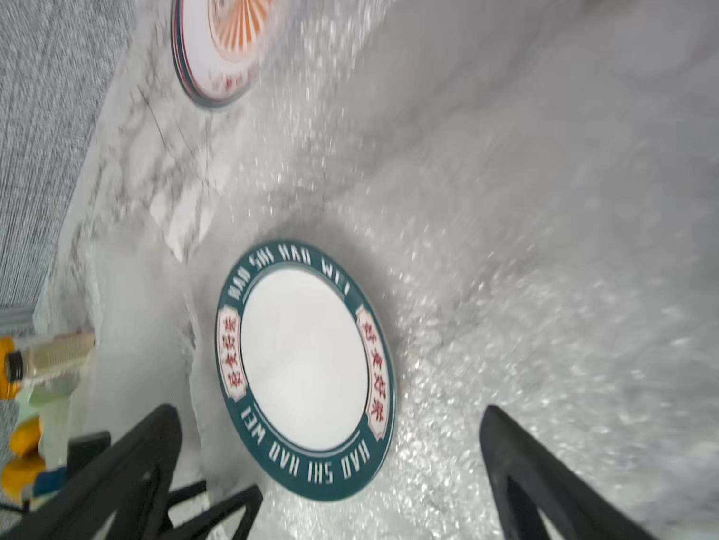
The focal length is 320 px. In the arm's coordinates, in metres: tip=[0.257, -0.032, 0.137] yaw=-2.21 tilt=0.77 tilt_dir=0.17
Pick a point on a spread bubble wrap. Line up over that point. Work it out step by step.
Spread bubble wrap: at (477, 344)
Going straight down, the gripper lands at: (445, 346)
Error right in the image ~ 0.017 m
Error up in the image ~ 0.004 m
Image right, in the arm's axes = (cos(yaw), sin(yaw)) = (cos(-2.21), sin(-2.21)) = (-0.597, -0.803)
Image up, in the arm's axes = (-sin(yaw), cos(yaw)) = (0.803, -0.597)
Move = error right * image right + error up * image up = 0.017 * (-0.597, -0.803) + 0.004 * (0.803, -0.597) = (-0.007, -0.016) m
Target = tip + move = (0.257, -0.032) + (-0.007, -0.016) = (0.250, -0.048) m
Length of the move = sqrt((-0.007)**2 + (-0.016)**2) = 0.017 m
Lined up before moving (within 0.02 m)? 0.017 < 0.02, so yes
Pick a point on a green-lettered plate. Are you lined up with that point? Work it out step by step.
Green-lettered plate: at (306, 364)
Going straight down, the gripper lands at: (445, 346)
Error right in the image ~ -0.112 m
Error up in the image ~ -0.029 m
Image right, in the arm's axes = (cos(yaw), sin(yaw)) = (cos(-2.21), sin(-2.21)) = (-0.597, -0.803)
Image up, in the arm's axes = (-sin(yaw), cos(yaw)) = (0.803, -0.597)
Move = error right * image right + error up * image up = -0.112 * (-0.597, -0.803) + (-0.029) * (0.803, -0.597) = (0.044, 0.107) m
Target = tip + move = (0.257, -0.032) + (0.044, 0.107) = (0.301, 0.075) m
Length of the move = sqrt(0.044**2 + 0.107**2) = 0.116 m
Lined up (within 0.02 m)? 0.116 >= 0.02, so no
